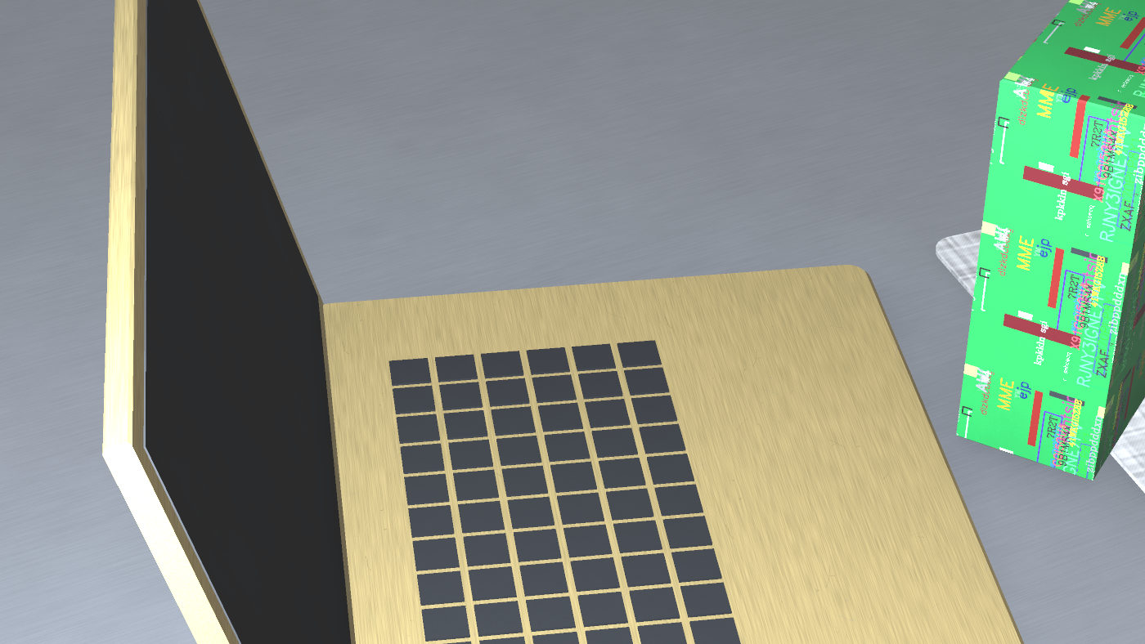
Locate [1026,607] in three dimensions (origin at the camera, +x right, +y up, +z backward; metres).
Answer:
(0.168, -0.106, -0.904)

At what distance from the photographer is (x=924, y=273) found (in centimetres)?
108.1

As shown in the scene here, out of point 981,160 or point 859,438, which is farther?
point 981,160

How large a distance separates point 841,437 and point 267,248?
9.33 inches

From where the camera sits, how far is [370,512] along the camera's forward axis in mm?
927

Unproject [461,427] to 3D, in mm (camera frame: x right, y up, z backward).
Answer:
(-44, -42, -968)

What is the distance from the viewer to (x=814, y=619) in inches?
34.66

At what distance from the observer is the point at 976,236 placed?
1.101 metres

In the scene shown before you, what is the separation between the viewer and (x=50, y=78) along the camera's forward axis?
1.216 m

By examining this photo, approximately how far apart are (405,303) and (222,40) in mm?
272

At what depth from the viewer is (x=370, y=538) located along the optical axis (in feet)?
3.002

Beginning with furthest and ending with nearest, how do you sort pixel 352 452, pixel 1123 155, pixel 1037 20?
pixel 1037 20 > pixel 352 452 > pixel 1123 155

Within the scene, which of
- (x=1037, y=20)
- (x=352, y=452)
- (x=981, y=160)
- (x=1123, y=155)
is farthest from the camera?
(x=1037, y=20)

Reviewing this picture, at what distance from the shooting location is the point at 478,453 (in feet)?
3.133

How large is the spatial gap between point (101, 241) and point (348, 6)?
9.52 inches

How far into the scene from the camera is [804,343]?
3.337 ft

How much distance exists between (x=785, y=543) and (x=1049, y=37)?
214 millimetres

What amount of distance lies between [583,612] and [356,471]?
0.391ft

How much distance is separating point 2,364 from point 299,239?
0.150 metres

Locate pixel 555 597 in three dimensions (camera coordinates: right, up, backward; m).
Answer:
(-0.006, -0.100, -0.889)

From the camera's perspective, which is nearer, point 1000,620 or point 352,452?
point 1000,620

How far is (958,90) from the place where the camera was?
121.2 cm
